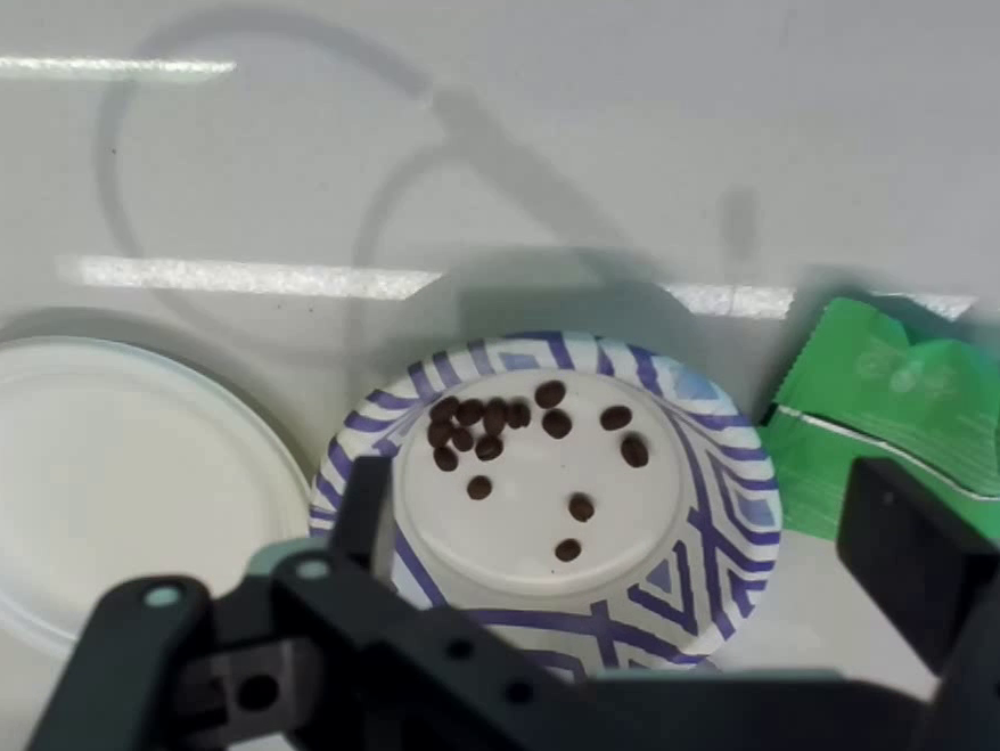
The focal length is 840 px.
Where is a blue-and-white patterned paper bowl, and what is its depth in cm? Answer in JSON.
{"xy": [640, 604], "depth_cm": 30.3}
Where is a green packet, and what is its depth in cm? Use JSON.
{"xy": [893, 393], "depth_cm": 25.4}
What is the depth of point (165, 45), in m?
0.232
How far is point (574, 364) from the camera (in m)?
0.234
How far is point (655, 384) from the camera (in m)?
0.235
